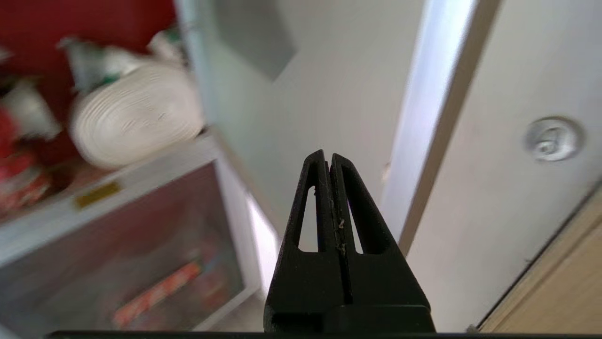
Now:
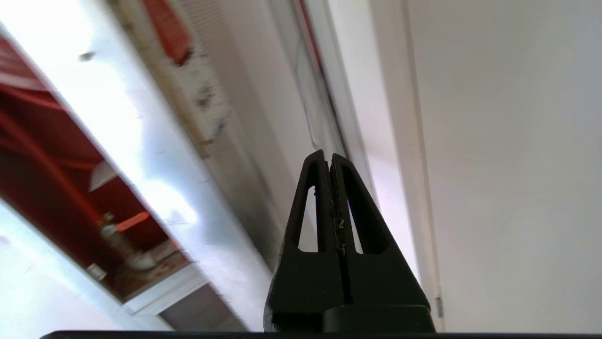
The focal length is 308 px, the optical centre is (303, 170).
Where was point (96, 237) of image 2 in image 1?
out of view
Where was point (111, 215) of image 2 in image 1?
out of view
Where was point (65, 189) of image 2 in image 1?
out of view
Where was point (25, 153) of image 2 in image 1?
out of view
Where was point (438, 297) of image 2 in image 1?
hidden
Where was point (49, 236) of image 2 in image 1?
out of view
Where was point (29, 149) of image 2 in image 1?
out of view
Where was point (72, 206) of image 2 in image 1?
out of view
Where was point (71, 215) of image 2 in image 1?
out of view
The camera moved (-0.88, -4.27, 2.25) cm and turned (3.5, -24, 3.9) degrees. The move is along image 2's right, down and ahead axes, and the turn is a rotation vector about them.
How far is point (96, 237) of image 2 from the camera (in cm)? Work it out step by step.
Same point in image 1: out of view, so can't triangulate
Depth by eye ≈ 66.3 cm
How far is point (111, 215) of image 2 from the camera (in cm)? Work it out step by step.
Same point in image 1: out of view, so can't triangulate
Depth by eye ≈ 67.5 cm
